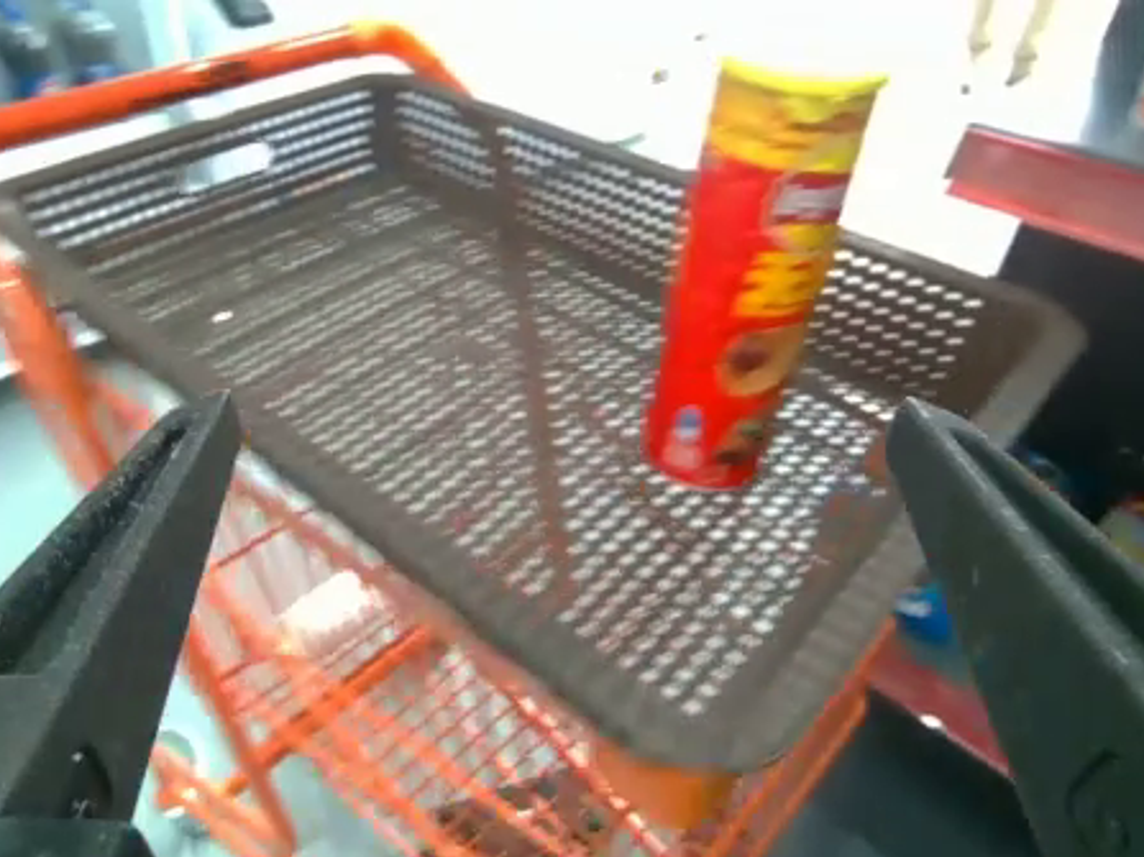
Where in the image do you see any basket, and how far from the camera (in centimetres)? column 318, row 333, 53 cm
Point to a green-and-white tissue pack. I can't see the green-and-white tissue pack here.
